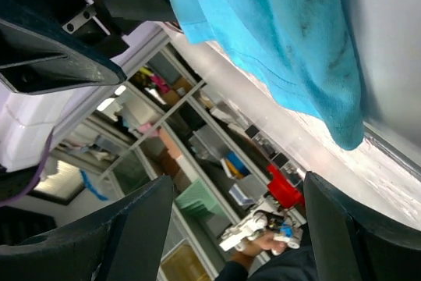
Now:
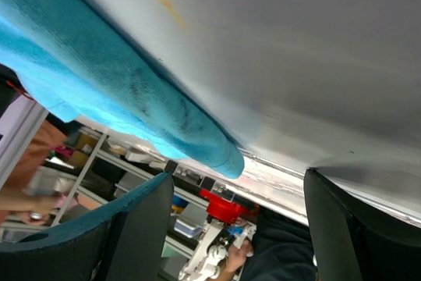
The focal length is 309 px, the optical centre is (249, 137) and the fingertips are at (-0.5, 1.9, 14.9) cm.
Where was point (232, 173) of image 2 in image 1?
[348, 143]
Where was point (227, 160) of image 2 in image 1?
[351, 125]
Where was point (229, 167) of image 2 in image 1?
[349, 134]
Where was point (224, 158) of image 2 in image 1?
[349, 121]
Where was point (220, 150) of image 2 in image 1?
[351, 110]
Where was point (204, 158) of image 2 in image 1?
[329, 113]
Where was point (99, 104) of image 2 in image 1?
[245, 18]
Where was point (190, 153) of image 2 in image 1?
[317, 103]
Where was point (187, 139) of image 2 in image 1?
[324, 83]
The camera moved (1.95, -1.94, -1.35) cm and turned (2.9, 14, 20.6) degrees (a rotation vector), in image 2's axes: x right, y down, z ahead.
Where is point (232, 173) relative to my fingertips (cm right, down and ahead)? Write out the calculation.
Match in image 1: (348, 143)
Lens distortion: small
Corrected for the turn = (348, 143) rotated by (-2.9, -14, -20.6) degrees = (270, 137)
Parallax in x = 270 - 232 = 38 px
Pixels from centre = 270 - 249 = 21 px
Depth = (focal length * move right - pixels from centre * move ahead) / parallax = (309 * 1.95 - 21 * (-1.35)) / 38 = (602.55 - (-28.35)) / 38 = 630.9 / 38 = 16.6 cm
Right of the camera = (x - centre x) * depth / focal length = (232 - 249) * 16.6 / 309 = -0.9 cm
Down from the camera = (y - centre y) * depth / focal length = (173 - 137) * 16.6 / 309 = 1.9 cm
Offset = (right, down, depth) - fingertips = (-0.9, 1.9, 16.6) - (-0.5, 1.9, 14.9) = (-0.4, 0.0, 1.7) cm
Is that point where the fingertips would close? maybe
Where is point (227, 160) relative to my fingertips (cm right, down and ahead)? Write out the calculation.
Match in image 1: (351, 125)
Lens distortion: small
Corrected for the turn = (351, 125) rotated by (-2.9, -14, -20.6) degrees = (266, 120)
Parallax in y = 120 - 160 = -40 px
Pixels from centre = 120 - 137 = -17 px
Depth = (focal length * move down - pixels from centre * move ahead) / parallax = (309 * (-1.94) - (-17) * (-1.35)) / (-40) = (-599.46 - 22.95) / (-40) = -622.41 / (-40) = 15.6 cm
Right of the camera = (x - centre x) * depth / focal length = (227 - 249) * 15.6 / 309 = -1.1 cm
Down from the camera = (y - centre y) * depth / focal length = (160 - 137) * 15.6 / 309 = 1.2 cm
Offset = (right, down, depth) - fingertips = (-1.1, 1.2, 15.6) - (-0.5, 1.9, 14.9) = (-0.6, -0.7, 0.7) cm
Is that point where the fingertips would close? maybe
